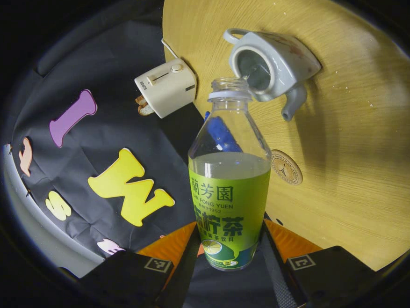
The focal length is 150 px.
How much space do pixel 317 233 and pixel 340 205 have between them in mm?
240

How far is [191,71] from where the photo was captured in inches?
13.96

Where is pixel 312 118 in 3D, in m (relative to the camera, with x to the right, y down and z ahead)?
(0.133, -0.055, 0.148)

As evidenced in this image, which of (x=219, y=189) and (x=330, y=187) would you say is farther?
(x=330, y=187)

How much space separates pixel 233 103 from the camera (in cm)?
9.2

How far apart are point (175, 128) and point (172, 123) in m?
0.024

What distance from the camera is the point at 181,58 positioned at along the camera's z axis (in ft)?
1.204

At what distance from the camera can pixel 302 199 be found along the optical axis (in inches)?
11.60

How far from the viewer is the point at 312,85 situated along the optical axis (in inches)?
4.53

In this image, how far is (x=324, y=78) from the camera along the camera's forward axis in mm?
95

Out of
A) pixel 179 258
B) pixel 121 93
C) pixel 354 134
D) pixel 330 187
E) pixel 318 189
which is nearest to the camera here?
pixel 179 258

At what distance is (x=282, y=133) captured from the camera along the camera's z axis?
0.754 ft

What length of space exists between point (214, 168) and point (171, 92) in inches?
13.80

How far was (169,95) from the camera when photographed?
0.361 metres

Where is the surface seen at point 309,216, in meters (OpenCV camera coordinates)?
(0.279, 0.192, 0.297)

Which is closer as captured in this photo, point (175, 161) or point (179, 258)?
point (179, 258)

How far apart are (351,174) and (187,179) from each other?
55.2 centimetres

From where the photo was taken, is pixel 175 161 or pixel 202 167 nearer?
pixel 202 167

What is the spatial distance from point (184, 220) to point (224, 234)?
0.617 metres

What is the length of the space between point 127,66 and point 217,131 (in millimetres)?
700

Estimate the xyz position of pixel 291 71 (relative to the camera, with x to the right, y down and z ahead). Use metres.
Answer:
(0.056, -0.066, 0.075)

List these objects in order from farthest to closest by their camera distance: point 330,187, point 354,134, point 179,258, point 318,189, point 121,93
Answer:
point 121,93 → point 318,189 → point 330,187 → point 354,134 → point 179,258

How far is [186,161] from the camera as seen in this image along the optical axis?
0.591 meters
